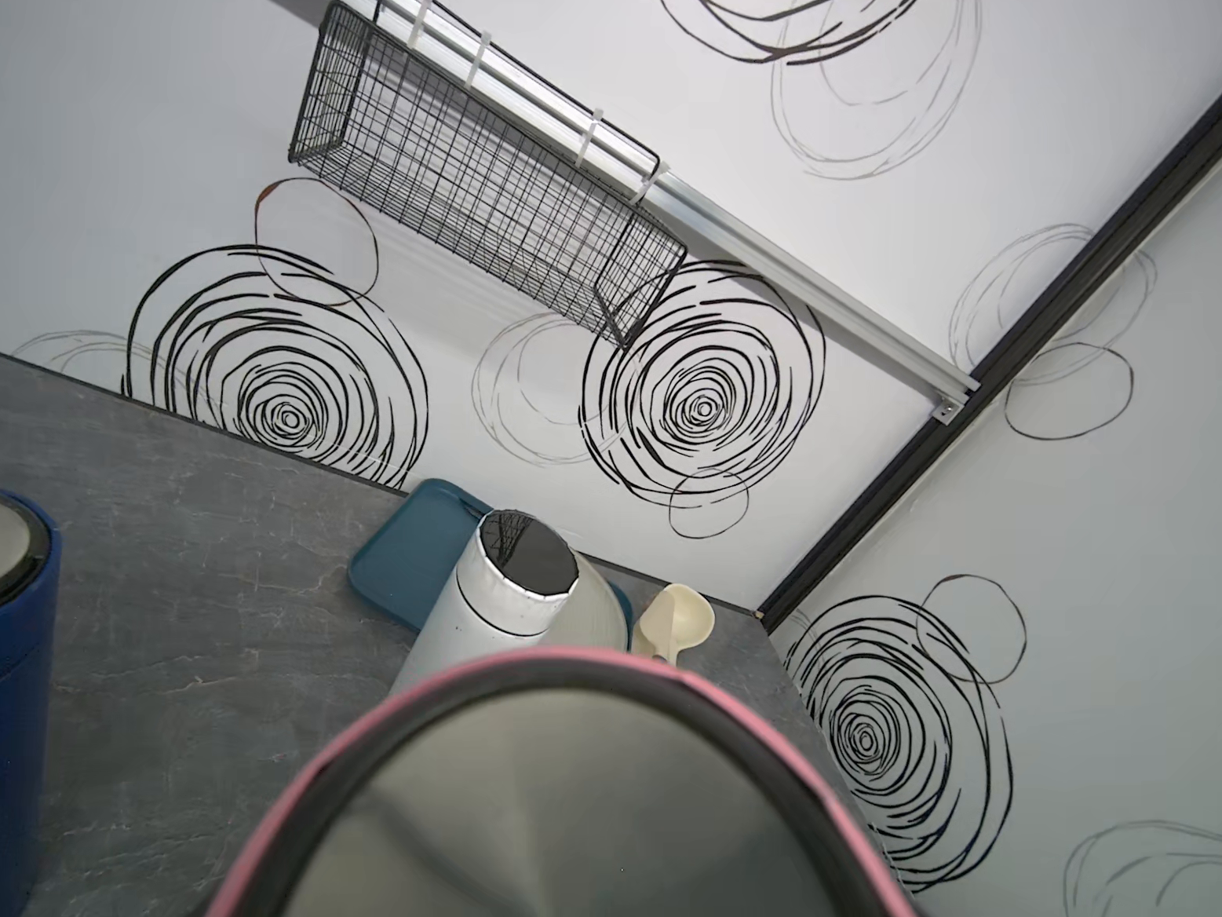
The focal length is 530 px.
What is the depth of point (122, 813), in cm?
30.1
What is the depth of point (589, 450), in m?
0.693
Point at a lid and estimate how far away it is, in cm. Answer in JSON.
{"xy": [524, 548], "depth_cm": 29.4}
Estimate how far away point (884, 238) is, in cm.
58.7
